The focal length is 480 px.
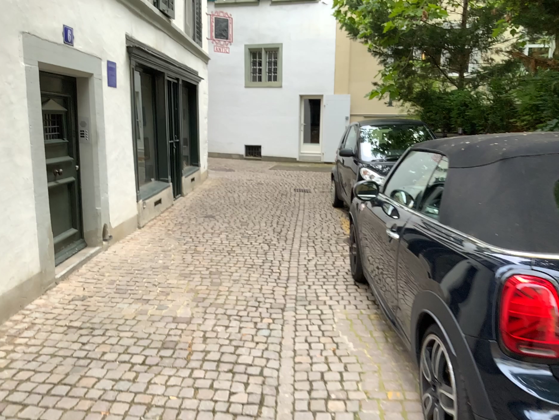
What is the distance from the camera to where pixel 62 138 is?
4457 millimetres

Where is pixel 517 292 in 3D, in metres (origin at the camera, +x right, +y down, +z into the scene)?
(0.85, 0.29, 1.71)

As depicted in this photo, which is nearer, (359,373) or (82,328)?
(359,373)

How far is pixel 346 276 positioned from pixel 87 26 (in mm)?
3567

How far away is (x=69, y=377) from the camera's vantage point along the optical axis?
2.74 metres

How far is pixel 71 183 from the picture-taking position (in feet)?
15.4

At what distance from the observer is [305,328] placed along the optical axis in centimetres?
358

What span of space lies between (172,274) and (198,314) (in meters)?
1.06

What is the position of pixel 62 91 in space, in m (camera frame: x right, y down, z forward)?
(-2.03, -1.11, 4.47)

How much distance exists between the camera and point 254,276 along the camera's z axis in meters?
4.74

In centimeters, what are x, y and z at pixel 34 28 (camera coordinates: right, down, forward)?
(-188, -139, 365)

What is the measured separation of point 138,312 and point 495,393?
9.05 ft

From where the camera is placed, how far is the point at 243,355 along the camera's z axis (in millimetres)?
3132

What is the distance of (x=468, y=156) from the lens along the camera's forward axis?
2434 mm

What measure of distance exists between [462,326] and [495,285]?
283mm

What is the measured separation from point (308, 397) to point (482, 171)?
1.52m

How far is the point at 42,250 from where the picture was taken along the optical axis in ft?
12.5

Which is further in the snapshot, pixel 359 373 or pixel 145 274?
pixel 145 274

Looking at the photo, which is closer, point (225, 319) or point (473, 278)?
point (473, 278)

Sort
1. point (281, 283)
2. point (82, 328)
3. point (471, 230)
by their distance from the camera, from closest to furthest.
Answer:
point (471, 230)
point (82, 328)
point (281, 283)

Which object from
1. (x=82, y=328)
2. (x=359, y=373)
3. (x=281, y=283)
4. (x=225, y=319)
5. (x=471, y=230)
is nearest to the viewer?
(x=471, y=230)

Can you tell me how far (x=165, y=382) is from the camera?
2.75m

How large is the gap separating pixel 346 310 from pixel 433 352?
65.1 inches
